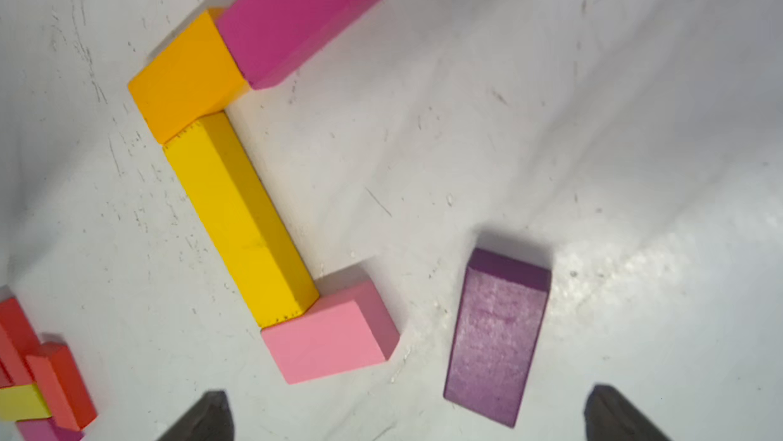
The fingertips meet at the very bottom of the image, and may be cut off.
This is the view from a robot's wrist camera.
The side-to-side move that centers the gripper on the red block at x=59, y=379 is 9.7 inches left.
Using the gripper's own axes, the move from the fingertips to the lemon yellow block at x=206, y=154 is 3.4 inches left, 0.5 inches up and 4.0 inches forward.
The lateral offset of the purple block at x=506, y=286 from the gripper fingertips is 1.4 inches right.
Seen from the camera, the red block at x=59, y=379 lies at a depth of 11.9 inches.
